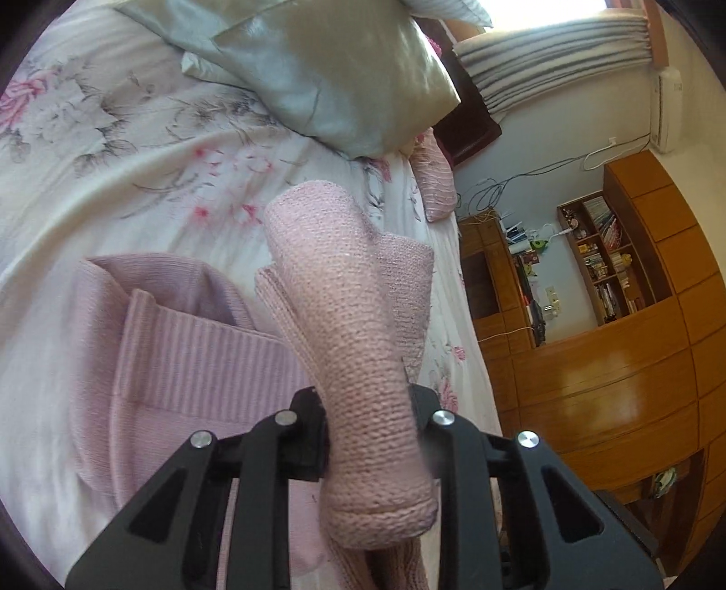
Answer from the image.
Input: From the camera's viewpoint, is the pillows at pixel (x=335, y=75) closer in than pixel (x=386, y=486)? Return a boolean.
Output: False
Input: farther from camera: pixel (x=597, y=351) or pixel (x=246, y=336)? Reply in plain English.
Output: Measured from the camera, the farther of pixel (x=597, y=351) and pixel (x=246, y=336) is pixel (x=597, y=351).
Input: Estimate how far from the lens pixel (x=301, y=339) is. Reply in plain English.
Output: The camera sees pixel (x=301, y=339) at a depth of 10.3 centimeters.
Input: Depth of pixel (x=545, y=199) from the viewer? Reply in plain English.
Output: Pixel (x=545, y=199) is at a depth of 203.9 centimeters.
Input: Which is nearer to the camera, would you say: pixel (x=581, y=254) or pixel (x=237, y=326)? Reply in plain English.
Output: Depth-wise, of pixel (x=581, y=254) and pixel (x=237, y=326), the nearer is pixel (x=237, y=326).
